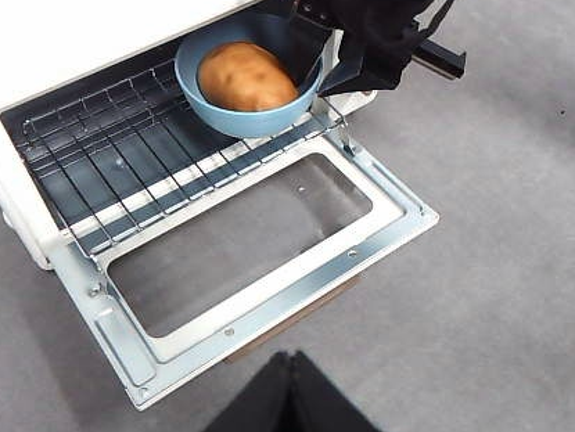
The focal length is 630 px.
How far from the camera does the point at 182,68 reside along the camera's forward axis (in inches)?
20.92

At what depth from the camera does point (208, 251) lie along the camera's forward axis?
1.881 feet

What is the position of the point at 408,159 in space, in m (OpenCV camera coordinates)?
(0.121, -0.056, 0.636)

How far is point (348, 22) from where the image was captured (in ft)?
1.495

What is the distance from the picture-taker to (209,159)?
1.869ft

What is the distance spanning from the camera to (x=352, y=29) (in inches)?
17.92

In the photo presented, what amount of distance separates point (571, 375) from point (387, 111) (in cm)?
32.1

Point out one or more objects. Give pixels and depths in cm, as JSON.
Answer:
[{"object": "orange-brown potato", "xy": [247, 75], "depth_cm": 52.0}, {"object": "open door", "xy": [252, 261], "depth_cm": 56.7}]

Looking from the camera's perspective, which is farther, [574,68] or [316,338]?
[574,68]

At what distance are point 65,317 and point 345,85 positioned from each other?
302mm

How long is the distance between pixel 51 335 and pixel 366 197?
294 millimetres

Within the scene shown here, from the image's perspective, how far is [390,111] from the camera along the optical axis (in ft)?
2.220

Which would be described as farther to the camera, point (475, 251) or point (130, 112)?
point (130, 112)

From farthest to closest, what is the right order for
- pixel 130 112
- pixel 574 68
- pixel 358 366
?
pixel 574 68
pixel 130 112
pixel 358 366

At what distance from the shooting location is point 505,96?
2.257ft

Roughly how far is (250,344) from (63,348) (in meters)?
0.154

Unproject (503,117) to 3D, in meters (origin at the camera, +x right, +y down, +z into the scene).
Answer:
(0.228, -0.104, 0.671)

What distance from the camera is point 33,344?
0.518 m
